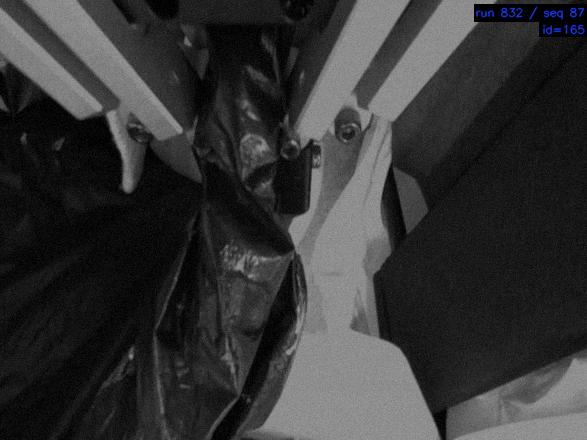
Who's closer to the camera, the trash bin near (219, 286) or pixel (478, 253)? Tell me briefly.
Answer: That would be the trash bin near (219, 286).
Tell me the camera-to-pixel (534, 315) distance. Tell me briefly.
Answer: Maybe 20.9 cm.
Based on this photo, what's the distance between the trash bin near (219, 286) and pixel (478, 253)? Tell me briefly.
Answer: Roughly 25.1 cm in a straight line.
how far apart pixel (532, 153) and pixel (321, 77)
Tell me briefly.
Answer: Just about 25.1 cm.
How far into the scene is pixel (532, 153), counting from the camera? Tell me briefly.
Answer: Close to 24.1 cm.
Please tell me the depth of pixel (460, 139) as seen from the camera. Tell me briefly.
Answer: Around 49.0 cm.
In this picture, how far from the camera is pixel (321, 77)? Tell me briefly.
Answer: Pixel (321, 77) sits about 7.4 cm away.
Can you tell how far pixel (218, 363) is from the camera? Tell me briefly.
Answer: Somewhere near 9.7 cm.
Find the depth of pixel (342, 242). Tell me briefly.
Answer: Approximately 43.0 cm.
